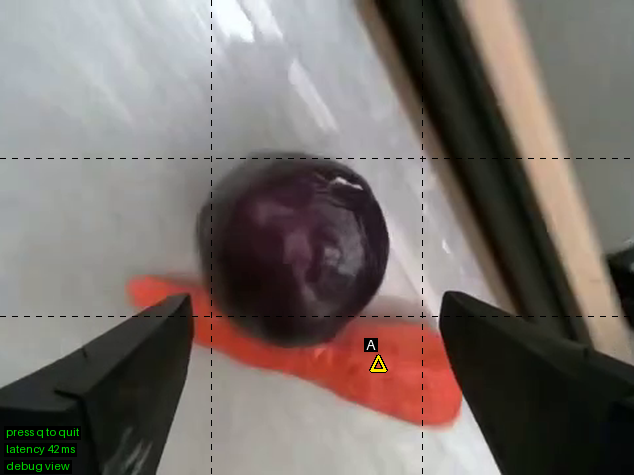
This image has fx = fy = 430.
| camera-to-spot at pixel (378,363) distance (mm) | 174 |
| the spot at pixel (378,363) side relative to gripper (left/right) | right |
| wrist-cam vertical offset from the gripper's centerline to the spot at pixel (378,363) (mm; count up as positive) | -51 |
